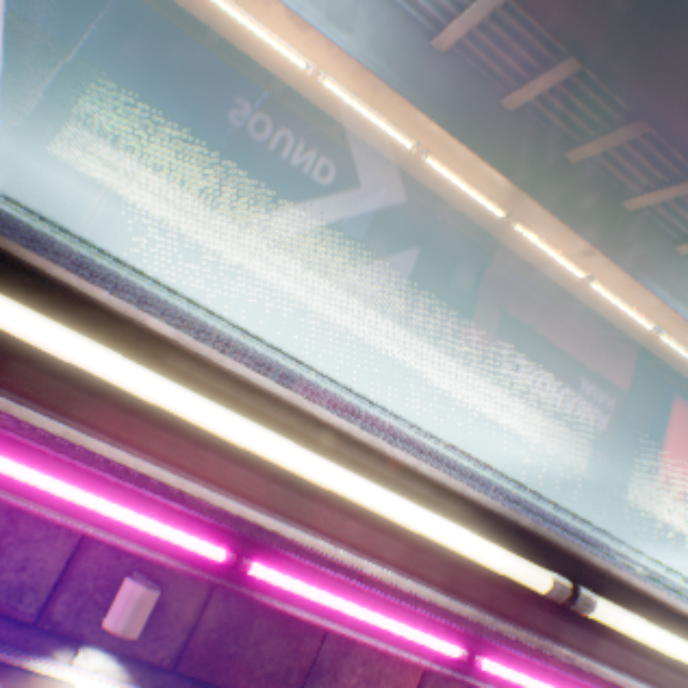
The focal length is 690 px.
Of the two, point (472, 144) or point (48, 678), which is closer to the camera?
point (48, 678)

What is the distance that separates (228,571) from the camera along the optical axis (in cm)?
527

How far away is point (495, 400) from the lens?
106 ft

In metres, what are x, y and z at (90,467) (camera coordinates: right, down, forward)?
(-1.72, 0.86, 4.86)

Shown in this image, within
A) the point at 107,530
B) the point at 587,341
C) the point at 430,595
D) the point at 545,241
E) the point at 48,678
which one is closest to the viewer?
the point at 430,595

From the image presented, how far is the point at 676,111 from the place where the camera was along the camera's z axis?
997cm

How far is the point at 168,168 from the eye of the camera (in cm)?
2811

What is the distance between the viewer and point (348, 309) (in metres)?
29.6

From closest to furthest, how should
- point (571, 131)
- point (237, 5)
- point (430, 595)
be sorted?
1. point (430, 595)
2. point (237, 5)
3. point (571, 131)

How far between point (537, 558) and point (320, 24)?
11381 millimetres

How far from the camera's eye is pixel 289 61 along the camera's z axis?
1334cm

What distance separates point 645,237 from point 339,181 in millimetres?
41184

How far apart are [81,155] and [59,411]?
2616cm

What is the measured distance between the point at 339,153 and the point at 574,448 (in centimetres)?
2811

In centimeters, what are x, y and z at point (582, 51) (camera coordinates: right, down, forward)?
(340, -413, 979)

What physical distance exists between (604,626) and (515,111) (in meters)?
12.5

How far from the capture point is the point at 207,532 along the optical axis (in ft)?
17.2

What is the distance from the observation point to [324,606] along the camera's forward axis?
5548mm

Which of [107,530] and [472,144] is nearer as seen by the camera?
[107,530]

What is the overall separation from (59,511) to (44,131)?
23858 mm

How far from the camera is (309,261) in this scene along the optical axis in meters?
29.0

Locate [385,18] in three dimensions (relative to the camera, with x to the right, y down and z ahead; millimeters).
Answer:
(786, -5811, 12666)

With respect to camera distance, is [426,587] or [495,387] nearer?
[426,587]
